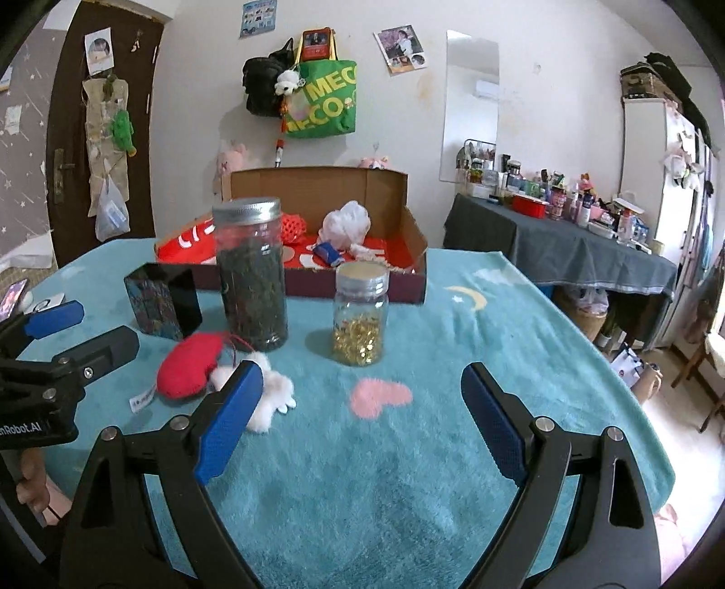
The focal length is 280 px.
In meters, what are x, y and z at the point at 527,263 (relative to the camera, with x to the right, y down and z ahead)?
(0.525, -0.078, 0.763)

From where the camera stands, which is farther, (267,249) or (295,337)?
(295,337)

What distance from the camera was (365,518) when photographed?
0.361 ft

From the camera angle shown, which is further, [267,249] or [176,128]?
[176,128]

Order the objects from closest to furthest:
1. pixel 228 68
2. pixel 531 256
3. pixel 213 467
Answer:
pixel 213 467, pixel 531 256, pixel 228 68

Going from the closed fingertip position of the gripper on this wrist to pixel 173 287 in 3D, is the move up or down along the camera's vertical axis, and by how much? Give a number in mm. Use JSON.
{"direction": "up", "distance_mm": 38}

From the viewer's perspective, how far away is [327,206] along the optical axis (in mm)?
527

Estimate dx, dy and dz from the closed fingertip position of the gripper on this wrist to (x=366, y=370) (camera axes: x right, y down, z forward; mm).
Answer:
(4, 30, 92)

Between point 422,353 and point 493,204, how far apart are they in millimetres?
1118

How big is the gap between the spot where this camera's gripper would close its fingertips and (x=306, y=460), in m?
0.07

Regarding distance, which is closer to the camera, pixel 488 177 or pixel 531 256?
pixel 531 256

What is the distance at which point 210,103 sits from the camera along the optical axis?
114.0 centimetres

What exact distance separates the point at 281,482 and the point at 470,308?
0.28m

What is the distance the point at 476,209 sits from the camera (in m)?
1.05

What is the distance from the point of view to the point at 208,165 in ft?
4.27

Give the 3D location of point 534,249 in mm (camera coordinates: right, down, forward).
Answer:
(543, -123, 744)

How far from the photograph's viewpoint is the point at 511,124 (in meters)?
1.14

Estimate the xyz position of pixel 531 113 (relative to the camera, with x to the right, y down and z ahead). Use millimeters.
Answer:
(938, -956, 1089)

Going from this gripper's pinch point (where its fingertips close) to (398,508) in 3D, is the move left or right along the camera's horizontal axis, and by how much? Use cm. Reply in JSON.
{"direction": "right", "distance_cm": 2.0}

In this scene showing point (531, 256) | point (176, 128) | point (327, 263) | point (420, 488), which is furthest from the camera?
point (176, 128)

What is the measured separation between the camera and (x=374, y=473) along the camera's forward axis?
13.7 centimetres

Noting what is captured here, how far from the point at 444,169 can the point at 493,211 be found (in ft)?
1.72

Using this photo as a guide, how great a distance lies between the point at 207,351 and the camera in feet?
0.64

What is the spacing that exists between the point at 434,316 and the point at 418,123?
1246mm

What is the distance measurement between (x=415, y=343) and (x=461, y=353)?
0.145 ft

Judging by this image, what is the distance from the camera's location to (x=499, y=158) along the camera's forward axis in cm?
122.9

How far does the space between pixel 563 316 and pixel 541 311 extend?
0.03m
